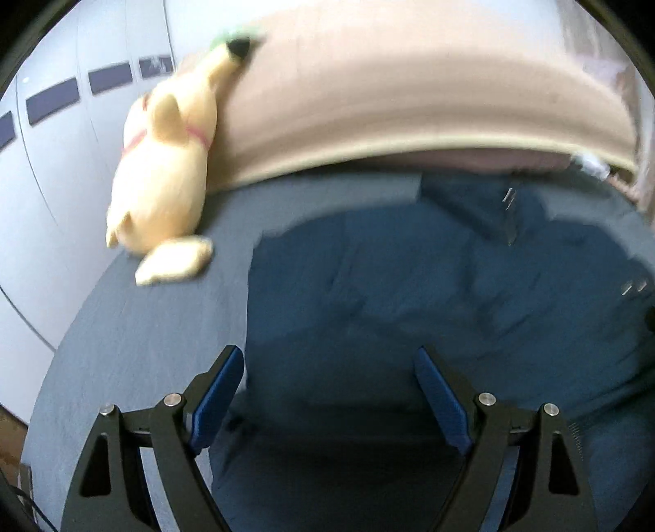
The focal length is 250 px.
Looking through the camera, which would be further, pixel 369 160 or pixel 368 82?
pixel 369 160

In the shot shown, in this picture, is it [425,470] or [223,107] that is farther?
[223,107]

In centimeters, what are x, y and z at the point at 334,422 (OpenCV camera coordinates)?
(0.5, 7.3, 11.5)

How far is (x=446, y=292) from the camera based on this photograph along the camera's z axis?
0.554 ft

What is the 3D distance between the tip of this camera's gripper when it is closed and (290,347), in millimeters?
29

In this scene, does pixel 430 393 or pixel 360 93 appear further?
pixel 360 93

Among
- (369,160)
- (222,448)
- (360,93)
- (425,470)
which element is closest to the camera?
(425,470)

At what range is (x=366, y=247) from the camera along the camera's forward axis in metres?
0.22

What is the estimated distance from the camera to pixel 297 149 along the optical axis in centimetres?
35.5

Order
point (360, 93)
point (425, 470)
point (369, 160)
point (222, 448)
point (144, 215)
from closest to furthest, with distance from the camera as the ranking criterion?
point (425, 470)
point (222, 448)
point (144, 215)
point (360, 93)
point (369, 160)

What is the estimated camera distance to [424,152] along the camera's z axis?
1.140 feet

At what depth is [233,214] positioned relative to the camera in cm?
32.6

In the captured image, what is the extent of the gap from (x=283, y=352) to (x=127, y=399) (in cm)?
14.9

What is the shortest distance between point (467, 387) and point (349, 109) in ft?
1.21

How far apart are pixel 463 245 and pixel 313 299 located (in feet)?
0.46

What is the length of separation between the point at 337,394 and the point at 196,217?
280 mm

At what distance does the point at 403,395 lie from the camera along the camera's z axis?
11.7 centimetres

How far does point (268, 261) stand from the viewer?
21.6 centimetres

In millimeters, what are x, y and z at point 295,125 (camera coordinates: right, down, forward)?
(-45, -235, 327)

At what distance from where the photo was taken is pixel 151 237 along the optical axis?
0.24 meters

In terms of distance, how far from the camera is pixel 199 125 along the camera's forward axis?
267mm

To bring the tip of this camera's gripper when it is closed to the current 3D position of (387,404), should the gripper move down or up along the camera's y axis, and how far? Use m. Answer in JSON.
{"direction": "down", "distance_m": 0.029}

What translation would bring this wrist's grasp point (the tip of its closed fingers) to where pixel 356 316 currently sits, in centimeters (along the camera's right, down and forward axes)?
(2.1, -1.1, 3.5)

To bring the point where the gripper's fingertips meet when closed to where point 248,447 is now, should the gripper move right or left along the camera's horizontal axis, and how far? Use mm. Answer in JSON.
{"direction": "left", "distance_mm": 41}

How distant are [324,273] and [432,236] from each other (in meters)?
0.11

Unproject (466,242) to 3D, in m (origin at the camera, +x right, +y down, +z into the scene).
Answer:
(0.128, -0.035, 0.201)

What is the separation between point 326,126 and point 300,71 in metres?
0.10
